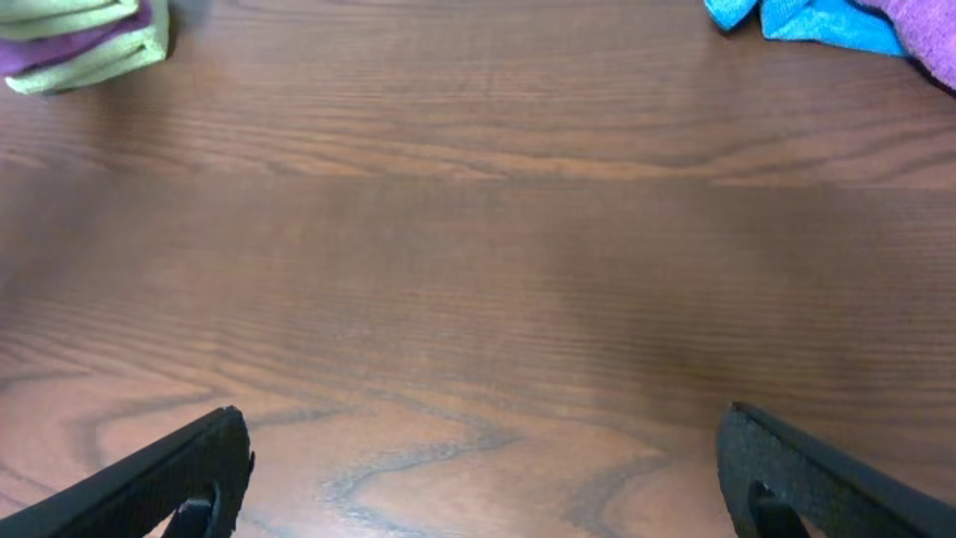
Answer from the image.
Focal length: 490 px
Going by the hand-eye camera, the hand must shift toward the cloth at (828,21) up.
The cloth at (828,21) lies to the gripper's right.
Only counting the approach direction, the cloth at (828,21) is forward of the fingertip plane by 323 mm.
